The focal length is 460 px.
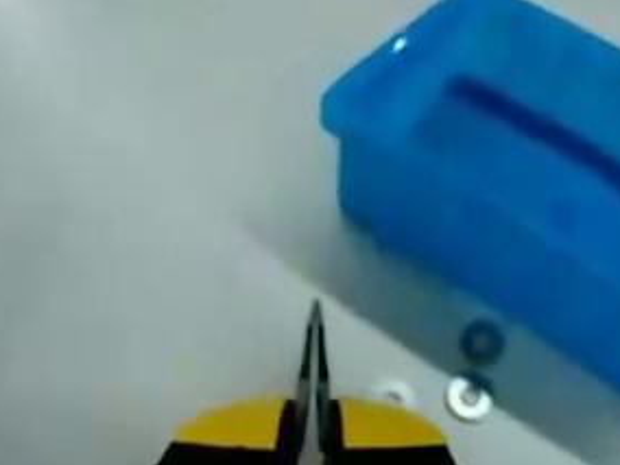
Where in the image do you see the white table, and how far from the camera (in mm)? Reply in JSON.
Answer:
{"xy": [81, 184], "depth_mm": 189}

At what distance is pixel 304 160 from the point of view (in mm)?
195

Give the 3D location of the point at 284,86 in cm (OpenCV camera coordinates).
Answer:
(-1.3, -7.2, 22.2)

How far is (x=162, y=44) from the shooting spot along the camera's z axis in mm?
246

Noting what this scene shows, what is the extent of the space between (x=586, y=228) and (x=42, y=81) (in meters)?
0.296

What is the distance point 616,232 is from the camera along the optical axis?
0.557 ft

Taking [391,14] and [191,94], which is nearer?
[191,94]

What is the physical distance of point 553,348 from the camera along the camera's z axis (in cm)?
14.6

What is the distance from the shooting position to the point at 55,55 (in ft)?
0.810

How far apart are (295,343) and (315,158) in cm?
8.2

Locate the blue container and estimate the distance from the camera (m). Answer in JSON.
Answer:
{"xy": [566, 184], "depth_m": 0.184}

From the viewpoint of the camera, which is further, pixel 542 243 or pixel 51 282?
pixel 51 282

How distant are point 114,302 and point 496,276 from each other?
0.438ft

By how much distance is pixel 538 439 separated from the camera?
129 millimetres

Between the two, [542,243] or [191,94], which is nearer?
[542,243]

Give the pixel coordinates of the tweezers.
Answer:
(313,367)

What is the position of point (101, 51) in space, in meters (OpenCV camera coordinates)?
(-0.128, -0.107, 0.246)

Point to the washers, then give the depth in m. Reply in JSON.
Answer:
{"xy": [470, 396], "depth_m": 0.139}

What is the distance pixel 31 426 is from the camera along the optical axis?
0.131 m

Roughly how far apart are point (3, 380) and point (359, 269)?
14.0 centimetres

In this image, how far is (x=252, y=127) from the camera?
20.6 centimetres
